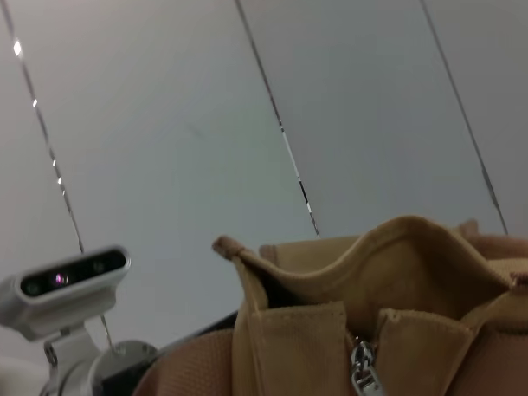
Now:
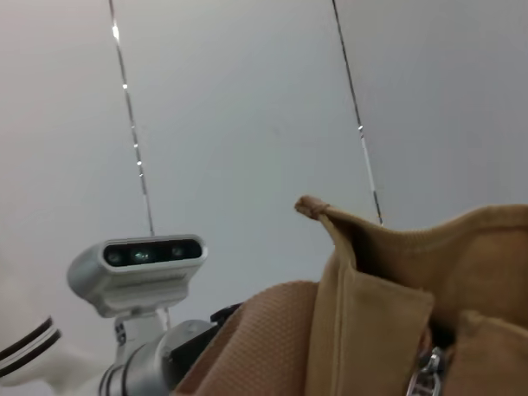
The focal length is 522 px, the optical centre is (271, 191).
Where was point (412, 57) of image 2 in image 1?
[318, 49]
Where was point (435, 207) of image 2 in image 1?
[356, 189]
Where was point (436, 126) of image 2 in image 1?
[348, 113]
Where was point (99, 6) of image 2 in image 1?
out of view
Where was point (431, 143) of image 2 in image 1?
[345, 129]
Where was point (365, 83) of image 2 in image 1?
[278, 78]
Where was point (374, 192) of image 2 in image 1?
[300, 182]
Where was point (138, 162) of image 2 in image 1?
[59, 179]
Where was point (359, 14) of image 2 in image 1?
[264, 11]
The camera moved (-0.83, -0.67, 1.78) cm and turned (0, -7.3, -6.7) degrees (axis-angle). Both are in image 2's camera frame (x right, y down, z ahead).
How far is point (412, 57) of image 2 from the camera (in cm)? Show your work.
Match in image 1: (318, 49)
Lens distortion: small
Corrected for the turn = (318, 49) rotated by (0, 7.3, 6.7) degrees = (403, 56)
Disparity in x = 403 - 412 = -9 px, too small to triangulate
Estimated depth ~ 79.9 cm
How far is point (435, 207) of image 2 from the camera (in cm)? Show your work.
Match in image 1: (356, 189)
Lens distortion: small
Corrected for the turn = (356, 189) rotated by (0, 7.3, 6.7) degrees = (426, 203)
Disparity in x = 426 - 435 = -9 px, too small to triangulate
Estimated depth ~ 80.7 cm
